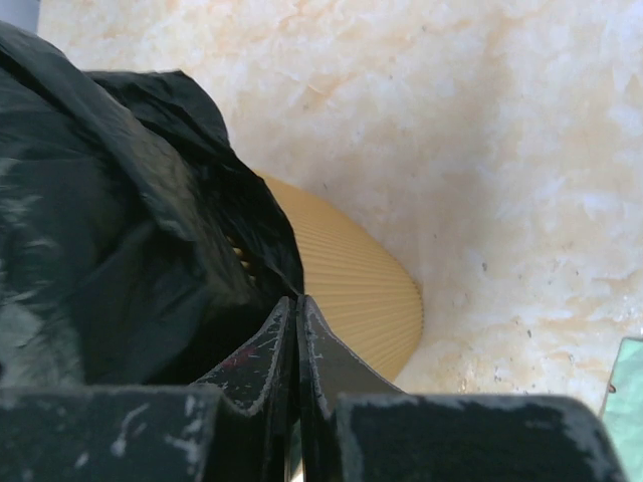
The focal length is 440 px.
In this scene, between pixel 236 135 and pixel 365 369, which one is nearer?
pixel 365 369

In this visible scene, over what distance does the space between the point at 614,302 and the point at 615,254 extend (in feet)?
0.10

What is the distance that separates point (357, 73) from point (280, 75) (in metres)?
0.09

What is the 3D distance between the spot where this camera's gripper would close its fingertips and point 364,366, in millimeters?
64

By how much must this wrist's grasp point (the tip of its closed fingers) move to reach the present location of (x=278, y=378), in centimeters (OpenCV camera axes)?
(0.0, 0.5, -6.5)

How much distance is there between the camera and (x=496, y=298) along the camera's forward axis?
328 millimetres

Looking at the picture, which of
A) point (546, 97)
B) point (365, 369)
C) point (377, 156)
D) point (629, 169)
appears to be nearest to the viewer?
point (365, 369)

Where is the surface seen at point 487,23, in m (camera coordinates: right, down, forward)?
(0.130, -0.171, 0.344)

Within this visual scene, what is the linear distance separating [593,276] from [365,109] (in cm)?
22.4

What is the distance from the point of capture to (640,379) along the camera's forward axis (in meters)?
0.27

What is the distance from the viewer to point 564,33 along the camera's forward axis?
1.039ft

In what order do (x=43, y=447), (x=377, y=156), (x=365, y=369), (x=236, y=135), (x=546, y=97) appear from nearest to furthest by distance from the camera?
(x=43, y=447) → (x=365, y=369) → (x=546, y=97) → (x=377, y=156) → (x=236, y=135)

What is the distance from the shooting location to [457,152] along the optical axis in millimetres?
349

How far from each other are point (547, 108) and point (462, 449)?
345mm

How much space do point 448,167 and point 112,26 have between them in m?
0.52

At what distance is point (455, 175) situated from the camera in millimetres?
349

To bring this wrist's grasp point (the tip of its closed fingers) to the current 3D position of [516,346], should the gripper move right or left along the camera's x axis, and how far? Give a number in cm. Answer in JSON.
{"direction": "right", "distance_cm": 15.0}

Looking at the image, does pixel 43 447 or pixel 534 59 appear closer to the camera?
pixel 43 447

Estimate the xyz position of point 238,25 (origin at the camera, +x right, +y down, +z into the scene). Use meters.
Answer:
(-0.092, -0.237, 0.475)

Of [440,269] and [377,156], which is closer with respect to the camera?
[440,269]

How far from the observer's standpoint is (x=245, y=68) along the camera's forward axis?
466 mm

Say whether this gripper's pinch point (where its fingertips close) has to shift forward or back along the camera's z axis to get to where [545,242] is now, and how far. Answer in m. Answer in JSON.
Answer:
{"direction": "forward", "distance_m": 0.165}

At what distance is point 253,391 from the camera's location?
0.237 feet

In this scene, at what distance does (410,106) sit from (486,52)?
70 mm

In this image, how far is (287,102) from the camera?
1.427ft

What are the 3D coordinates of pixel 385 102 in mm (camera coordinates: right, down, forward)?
(56, -121, 383)

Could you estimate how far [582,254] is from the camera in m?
0.30
